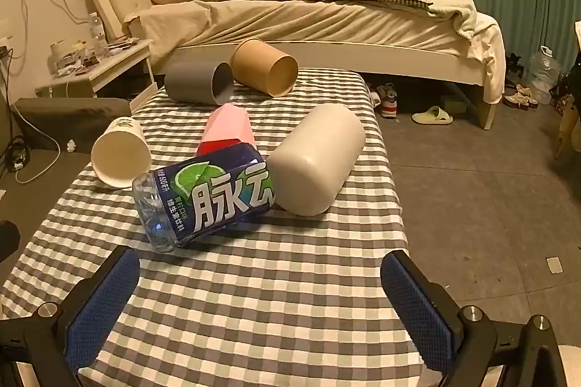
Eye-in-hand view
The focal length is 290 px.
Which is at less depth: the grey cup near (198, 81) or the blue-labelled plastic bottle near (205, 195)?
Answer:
the blue-labelled plastic bottle
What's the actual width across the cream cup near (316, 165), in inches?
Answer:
roughly 2.6 in
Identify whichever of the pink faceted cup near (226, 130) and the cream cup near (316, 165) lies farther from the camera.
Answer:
the pink faceted cup
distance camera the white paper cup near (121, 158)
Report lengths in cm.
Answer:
roughly 31.1 cm
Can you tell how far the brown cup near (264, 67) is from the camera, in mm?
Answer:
roughly 429 mm
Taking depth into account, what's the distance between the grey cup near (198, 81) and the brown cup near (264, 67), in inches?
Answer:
roughly 4.1 in
